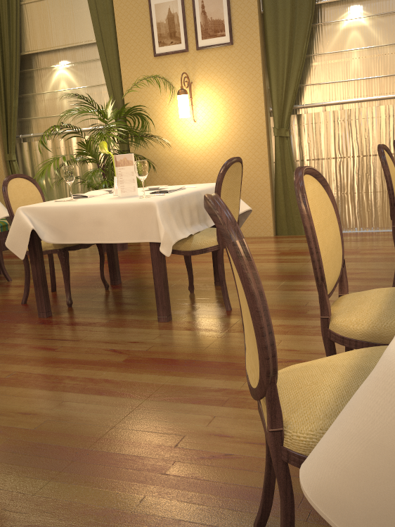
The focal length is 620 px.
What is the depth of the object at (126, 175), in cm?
411.7
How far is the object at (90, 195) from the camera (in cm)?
443.9
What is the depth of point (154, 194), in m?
3.982
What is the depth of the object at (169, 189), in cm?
422.2
